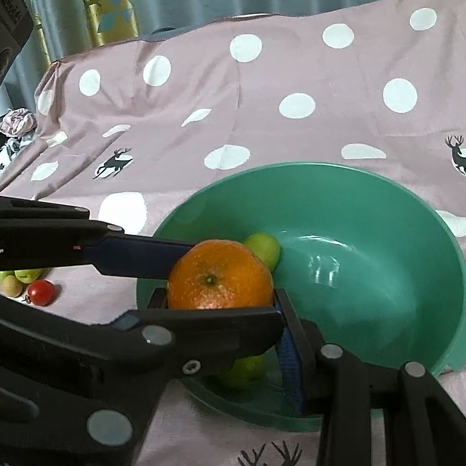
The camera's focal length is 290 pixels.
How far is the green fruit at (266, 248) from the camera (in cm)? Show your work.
Physical span ≈ 3.0 cm
Edge pixels: (252, 234), (278, 259)
Span in pixels = √((278 - 252)² + (259 - 234)²) = 36 px
Depth = focal length × physical span / span in pixels = 290 × 3.0 / 36 = 24.2 cm
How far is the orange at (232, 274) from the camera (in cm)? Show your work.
Physical span ≈ 3.8 cm
Edge pixels: (170, 274), (270, 274)
Span in pixels = 270 - 170 = 100 px
Depth = focal length × physical span / span in pixels = 290 × 3.8 / 100 = 11.0 cm
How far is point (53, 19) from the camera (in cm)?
73.9
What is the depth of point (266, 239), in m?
0.242
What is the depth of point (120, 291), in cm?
25.3
